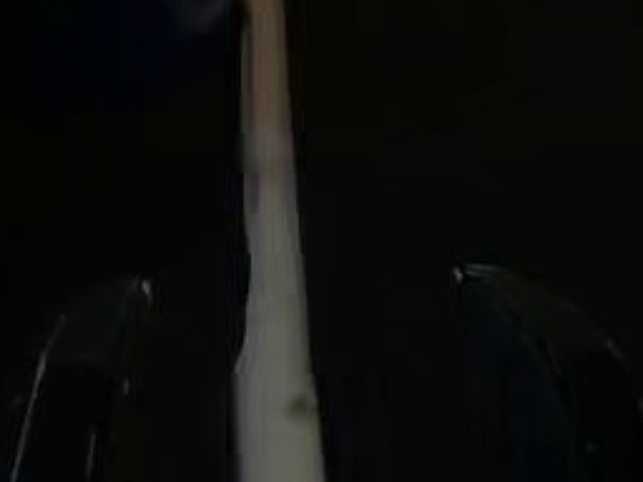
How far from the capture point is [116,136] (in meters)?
0.847

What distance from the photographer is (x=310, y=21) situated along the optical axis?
36.56 inches

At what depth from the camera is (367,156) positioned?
2.870 feet

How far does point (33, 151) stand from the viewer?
2.739 ft

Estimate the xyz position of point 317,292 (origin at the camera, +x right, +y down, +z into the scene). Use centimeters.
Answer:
(-0.4, 3.9, 80.6)

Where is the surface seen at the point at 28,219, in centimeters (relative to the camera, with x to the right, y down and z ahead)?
(-23.6, -1.8, 80.9)

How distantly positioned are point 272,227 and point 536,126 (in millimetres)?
261

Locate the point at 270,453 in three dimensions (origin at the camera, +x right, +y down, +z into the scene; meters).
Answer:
(-0.038, 0.150, 0.743)

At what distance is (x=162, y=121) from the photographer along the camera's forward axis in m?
0.858

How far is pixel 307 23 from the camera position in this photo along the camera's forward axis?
92.7 centimetres

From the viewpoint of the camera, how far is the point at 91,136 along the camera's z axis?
2.772 ft

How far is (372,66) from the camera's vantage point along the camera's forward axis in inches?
36.09

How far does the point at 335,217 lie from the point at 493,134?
0.557ft

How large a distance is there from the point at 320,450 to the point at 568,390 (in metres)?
0.682

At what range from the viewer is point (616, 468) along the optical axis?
0.078 metres

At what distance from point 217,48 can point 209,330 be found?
0.839ft
